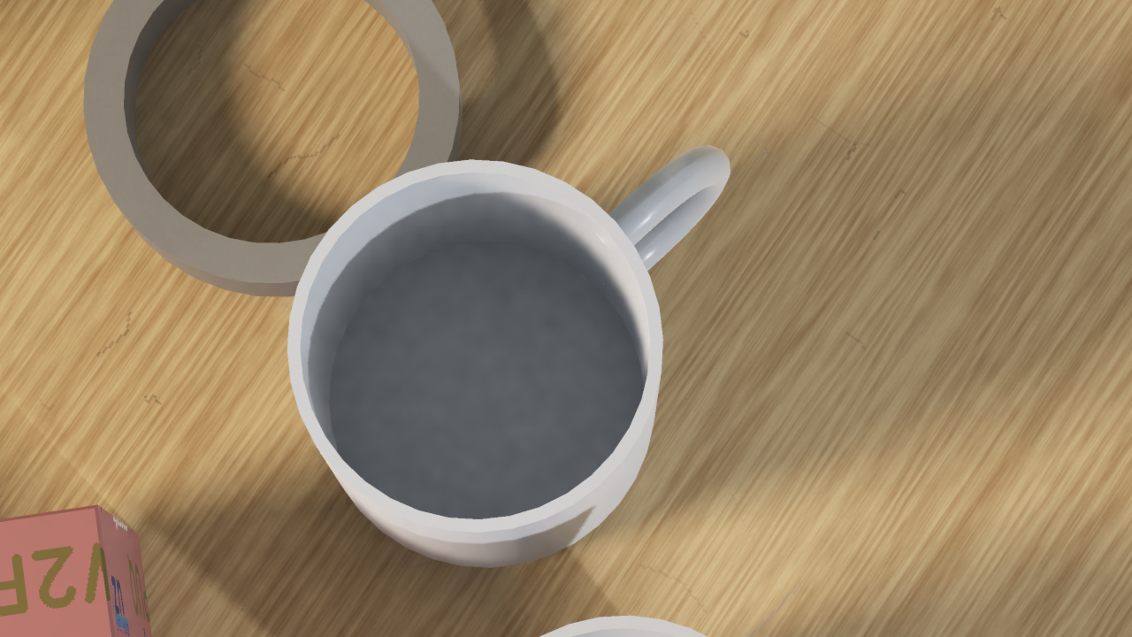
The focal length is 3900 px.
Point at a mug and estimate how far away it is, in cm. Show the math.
Location: (490, 351)
Edge pixels: (303, 272), (660, 378)
Size in the image = sqrt((660 - 303)**2 + (378 - 272)**2) = 372 px
Real size ~ 8.7 cm
Distance from the camera = focal length * real size / size in the image = 3900 * 8.7 / 372 = 91.2 cm
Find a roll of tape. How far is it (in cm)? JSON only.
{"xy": [184, 236], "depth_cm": 99.6}
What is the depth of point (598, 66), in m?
1.026
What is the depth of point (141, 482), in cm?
101.1
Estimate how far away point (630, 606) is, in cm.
100.6
